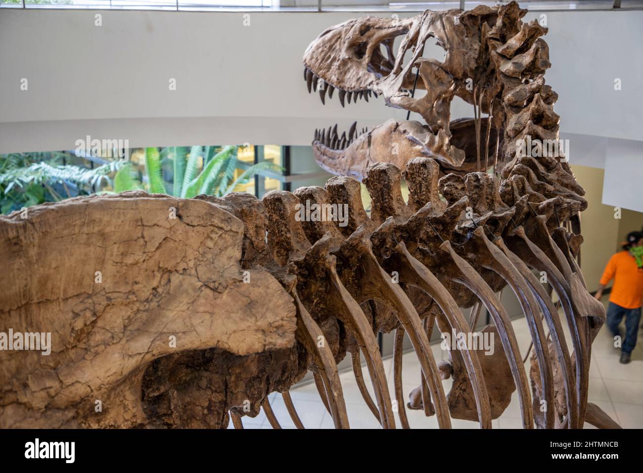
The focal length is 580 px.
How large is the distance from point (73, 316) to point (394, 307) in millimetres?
1050

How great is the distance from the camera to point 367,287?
212cm

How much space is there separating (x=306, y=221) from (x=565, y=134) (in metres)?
4.76

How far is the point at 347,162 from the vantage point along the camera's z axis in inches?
151

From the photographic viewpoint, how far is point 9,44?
232 inches

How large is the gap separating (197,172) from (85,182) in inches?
84.1

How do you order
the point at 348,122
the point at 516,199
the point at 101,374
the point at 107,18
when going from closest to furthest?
the point at 101,374 < the point at 516,199 < the point at 107,18 < the point at 348,122

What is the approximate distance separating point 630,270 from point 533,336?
4.65 meters

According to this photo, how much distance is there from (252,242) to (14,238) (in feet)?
2.43

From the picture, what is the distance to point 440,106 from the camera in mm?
3449

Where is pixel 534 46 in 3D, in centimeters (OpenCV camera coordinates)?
(119, -106, 326)

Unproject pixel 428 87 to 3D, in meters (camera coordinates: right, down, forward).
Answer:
(0.63, -0.88, 3.44)

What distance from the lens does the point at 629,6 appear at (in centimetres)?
539

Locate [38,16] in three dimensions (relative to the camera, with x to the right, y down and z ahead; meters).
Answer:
(-2.89, -2.25, 5.96)

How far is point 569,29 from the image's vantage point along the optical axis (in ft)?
18.1

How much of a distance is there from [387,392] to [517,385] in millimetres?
675

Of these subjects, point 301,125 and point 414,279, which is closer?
point 414,279

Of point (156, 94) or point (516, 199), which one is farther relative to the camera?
point (156, 94)

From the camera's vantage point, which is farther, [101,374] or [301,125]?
[301,125]

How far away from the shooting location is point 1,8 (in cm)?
593

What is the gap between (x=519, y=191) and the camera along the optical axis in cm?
286

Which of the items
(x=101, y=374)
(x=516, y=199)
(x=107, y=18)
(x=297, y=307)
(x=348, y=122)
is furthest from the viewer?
(x=348, y=122)

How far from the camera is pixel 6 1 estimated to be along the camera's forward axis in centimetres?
604
